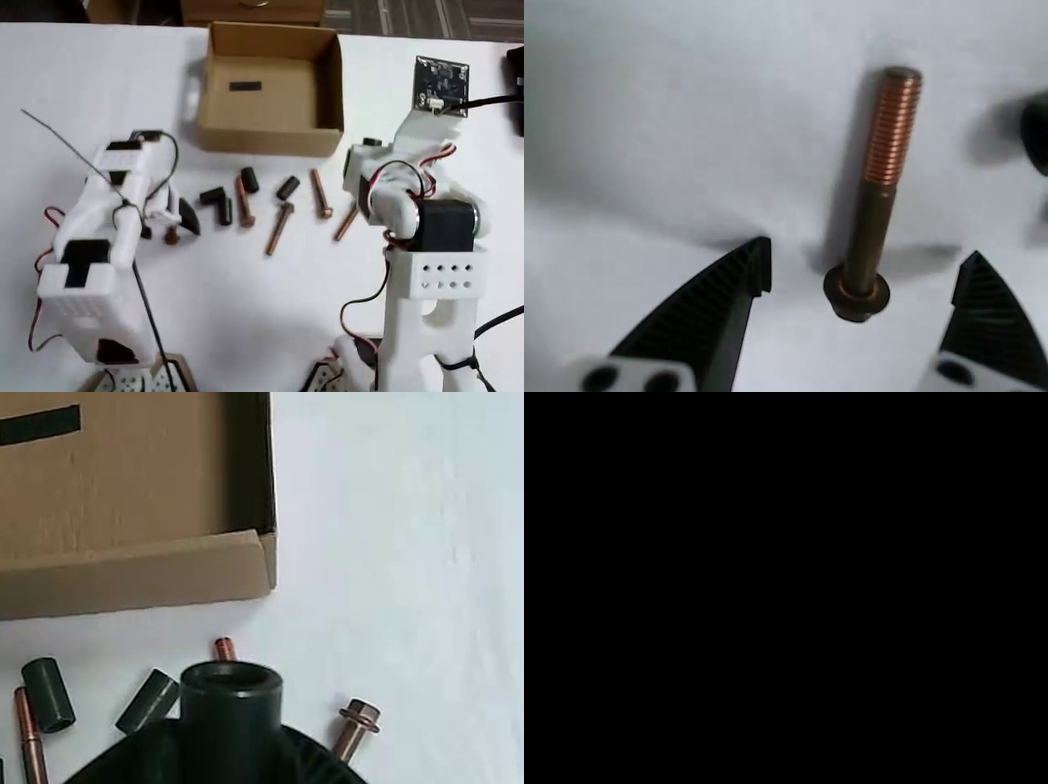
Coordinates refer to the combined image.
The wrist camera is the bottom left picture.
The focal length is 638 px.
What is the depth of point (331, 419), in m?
0.344
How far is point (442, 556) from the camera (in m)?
0.316
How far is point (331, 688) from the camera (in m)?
0.304
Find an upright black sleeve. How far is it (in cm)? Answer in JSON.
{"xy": [232, 696], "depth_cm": 12.3}
